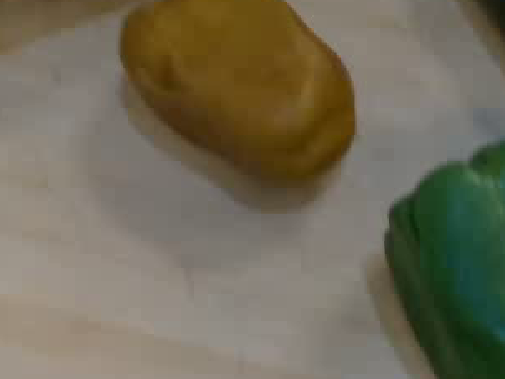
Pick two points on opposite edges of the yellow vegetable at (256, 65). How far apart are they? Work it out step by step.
Real span ≈ 5.8 cm
Opposite edges: (184, 135), (301, 22)
Apparent span = √((301 − 184)² + (135 − 22)²) = 163 px
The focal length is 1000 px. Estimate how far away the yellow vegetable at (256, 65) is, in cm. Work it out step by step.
Depth = focal length × real span / apparent span = 1000 × 5.8 / 163 = 35.6 cm
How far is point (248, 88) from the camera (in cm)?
34.4
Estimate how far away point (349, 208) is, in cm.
38.0
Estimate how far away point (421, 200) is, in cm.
32.1
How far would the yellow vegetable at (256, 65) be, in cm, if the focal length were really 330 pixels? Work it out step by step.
Depth = focal length × real span / apparent span = 330 × 5.8 / 163 = 11.7 cm
